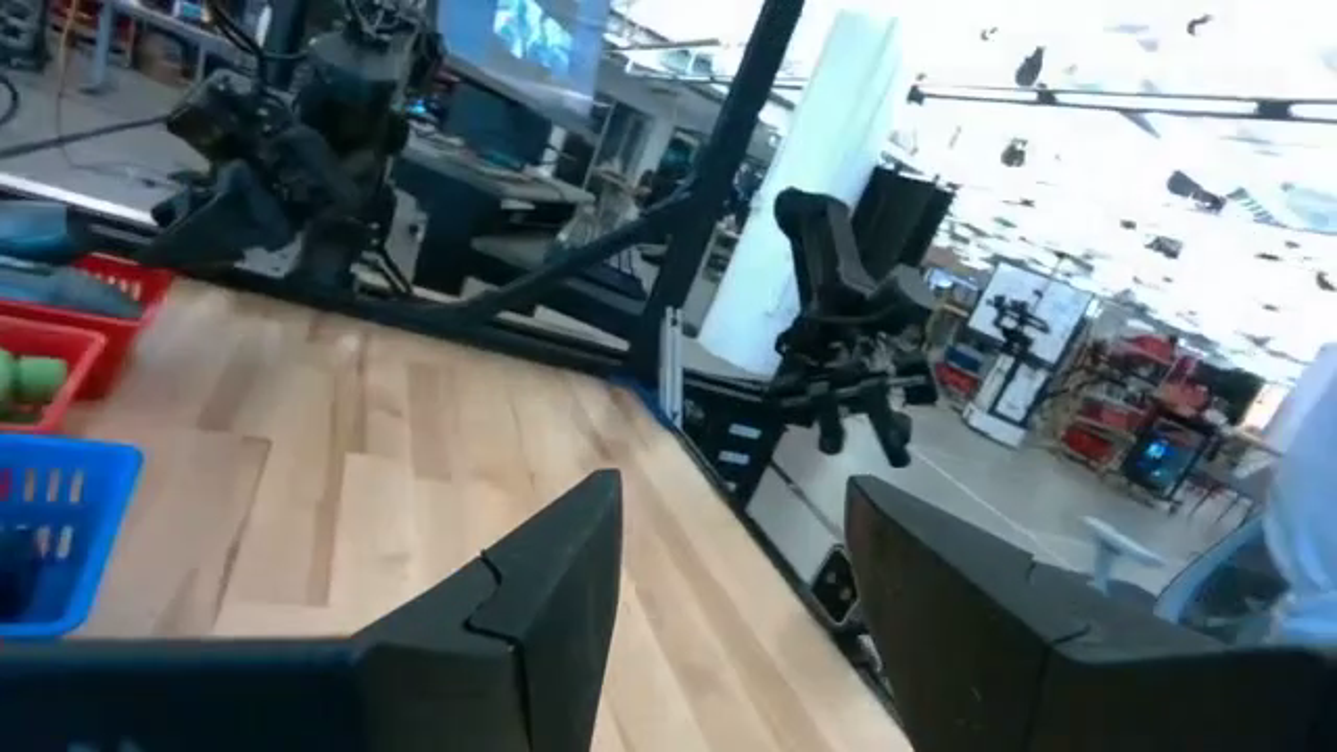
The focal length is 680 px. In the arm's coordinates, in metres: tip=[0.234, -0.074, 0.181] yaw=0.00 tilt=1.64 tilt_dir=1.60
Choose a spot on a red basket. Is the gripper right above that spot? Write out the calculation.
Red basket: pixel (30, 337)
Spot straight below the gripper: below the picture
Offset right in the picture ≈ -0.306 m
Offset up in the picture ≈ 0.232 m
Picture right, in the arm's axes = (cos(yaw), sin(yaw)) = (cos(0.00), sin(0.00)) = (1.000, 0.000)
Picture up, in the arm's axes = (-sin(yaw), cos(yaw)) = (0.000, 1.000)
Move = offset right × picture right + offset up × picture up = -0.306 × (1.000, 0.000) + 0.232 × (0.000, 1.000) = (-0.306, 0.232) m
Target = tip + move = (0.234, -0.074) + (-0.306, 0.232) = (-0.072, 0.158) m
Length of the move = √((-0.306)² + 0.232²) = 0.384 m
Lined up (within 0.02 m)? 0.384 ≥ 0.02, so no
